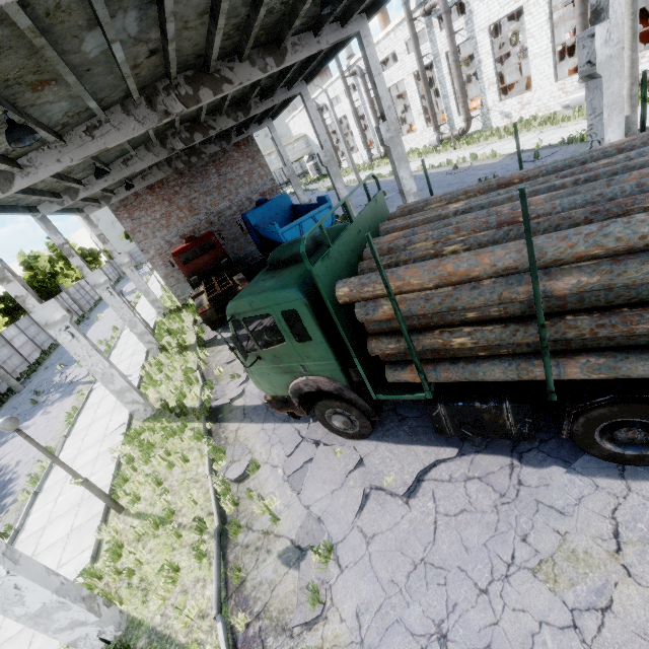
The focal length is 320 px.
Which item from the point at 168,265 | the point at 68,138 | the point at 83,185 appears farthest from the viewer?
the point at 168,265

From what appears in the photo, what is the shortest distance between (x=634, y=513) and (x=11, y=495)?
16756mm

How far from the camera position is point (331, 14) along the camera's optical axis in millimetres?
8938

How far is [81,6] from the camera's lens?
4973 mm

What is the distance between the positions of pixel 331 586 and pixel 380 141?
13.1m

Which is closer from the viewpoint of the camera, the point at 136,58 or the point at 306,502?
the point at 306,502

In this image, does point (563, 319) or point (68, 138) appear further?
point (68, 138)

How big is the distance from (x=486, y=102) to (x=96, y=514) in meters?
36.1

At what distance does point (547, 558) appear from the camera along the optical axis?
3982 mm

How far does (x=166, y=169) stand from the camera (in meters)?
20.5

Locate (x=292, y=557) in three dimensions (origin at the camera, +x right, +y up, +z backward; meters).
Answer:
(-0.53, -3.86, -5.39)

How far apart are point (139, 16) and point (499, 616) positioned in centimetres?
1086

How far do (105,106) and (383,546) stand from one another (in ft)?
39.3

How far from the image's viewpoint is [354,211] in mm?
18625

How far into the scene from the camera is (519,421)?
442 cm

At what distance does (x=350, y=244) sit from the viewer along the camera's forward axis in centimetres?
509

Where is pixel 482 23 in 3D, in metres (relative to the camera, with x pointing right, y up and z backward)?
(11.81, 22.53, -24.31)

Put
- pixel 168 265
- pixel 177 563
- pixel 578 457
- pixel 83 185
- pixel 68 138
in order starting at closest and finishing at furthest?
pixel 578 457
pixel 177 563
pixel 68 138
pixel 83 185
pixel 168 265

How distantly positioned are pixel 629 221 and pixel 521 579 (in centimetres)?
418

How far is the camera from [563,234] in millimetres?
2990

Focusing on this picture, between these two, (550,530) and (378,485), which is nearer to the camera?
(550,530)

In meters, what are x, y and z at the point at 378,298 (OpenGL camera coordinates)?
(0.71, 0.34, -4.24)

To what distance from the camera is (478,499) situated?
16.1 feet
